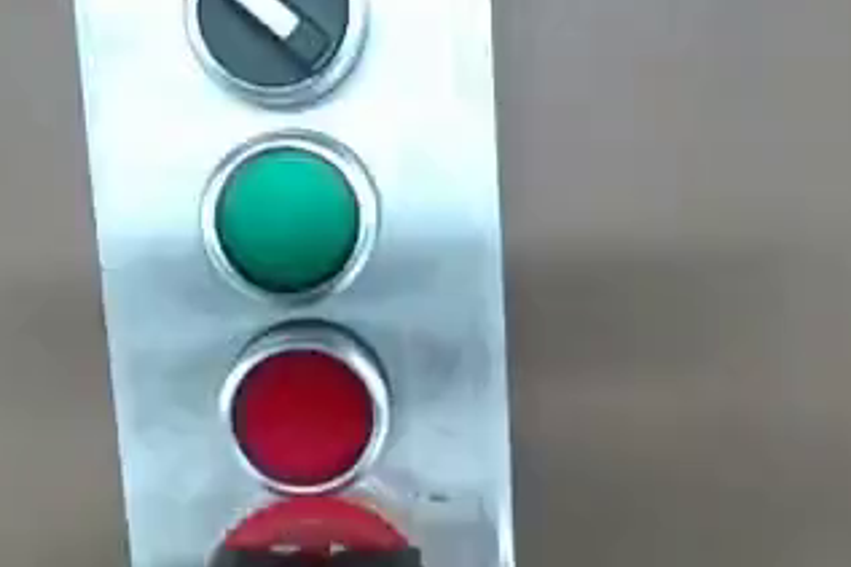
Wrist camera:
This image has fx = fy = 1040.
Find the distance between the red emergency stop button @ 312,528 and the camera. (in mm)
174
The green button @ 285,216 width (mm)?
24
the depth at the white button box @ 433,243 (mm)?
181
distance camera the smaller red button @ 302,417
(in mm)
175
